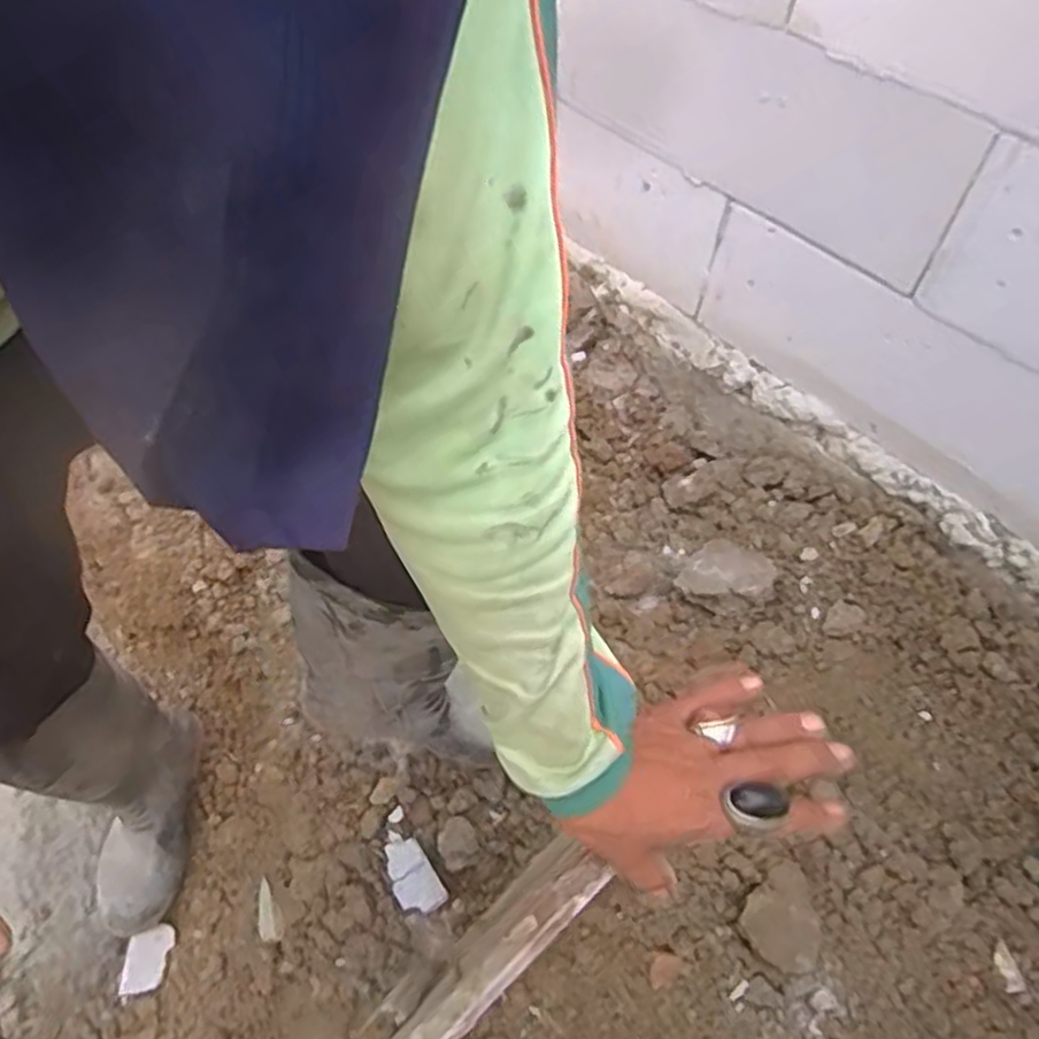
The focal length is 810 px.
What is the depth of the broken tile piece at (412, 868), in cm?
87.0
